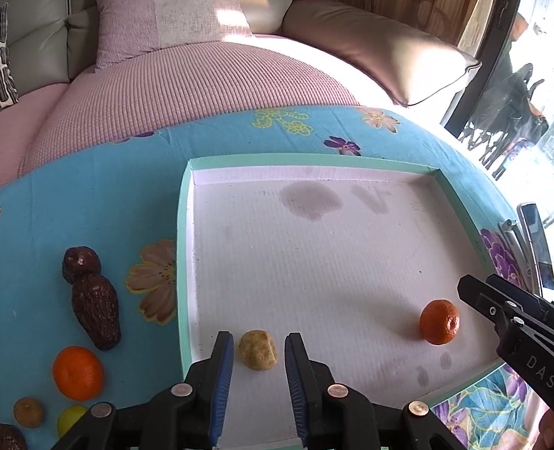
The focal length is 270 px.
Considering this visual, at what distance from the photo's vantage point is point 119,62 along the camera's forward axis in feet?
1.58

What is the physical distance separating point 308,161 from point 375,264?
0.378ft

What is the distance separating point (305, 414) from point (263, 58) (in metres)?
0.57

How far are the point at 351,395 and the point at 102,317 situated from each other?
0.16 metres

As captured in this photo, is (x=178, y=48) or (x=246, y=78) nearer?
(x=246, y=78)

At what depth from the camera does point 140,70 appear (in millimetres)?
429

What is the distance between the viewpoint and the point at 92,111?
1.111ft

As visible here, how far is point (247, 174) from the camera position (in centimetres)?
25.2

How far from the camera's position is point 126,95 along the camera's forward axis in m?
0.37

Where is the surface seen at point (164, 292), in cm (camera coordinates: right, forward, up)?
(-8.5, 18.5, -4.9)

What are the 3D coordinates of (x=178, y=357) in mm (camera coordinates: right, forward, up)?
(-66, 156, -88)

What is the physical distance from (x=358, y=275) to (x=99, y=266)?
0.21 meters

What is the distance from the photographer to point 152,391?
5.41 inches

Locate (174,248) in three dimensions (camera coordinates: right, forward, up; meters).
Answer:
(-0.084, 0.209, -0.018)

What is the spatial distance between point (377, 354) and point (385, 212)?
5.68 inches

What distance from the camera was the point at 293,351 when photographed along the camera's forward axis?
0.09 m

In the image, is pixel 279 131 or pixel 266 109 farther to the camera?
pixel 266 109

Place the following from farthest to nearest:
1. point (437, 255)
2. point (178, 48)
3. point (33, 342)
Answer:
point (178, 48), point (437, 255), point (33, 342)

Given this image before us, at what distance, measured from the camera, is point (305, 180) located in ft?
0.88

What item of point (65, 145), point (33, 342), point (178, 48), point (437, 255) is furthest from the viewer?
point (178, 48)

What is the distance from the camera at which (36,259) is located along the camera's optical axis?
0.18 m

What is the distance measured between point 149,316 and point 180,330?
4.8 cm

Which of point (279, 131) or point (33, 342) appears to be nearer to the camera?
point (33, 342)
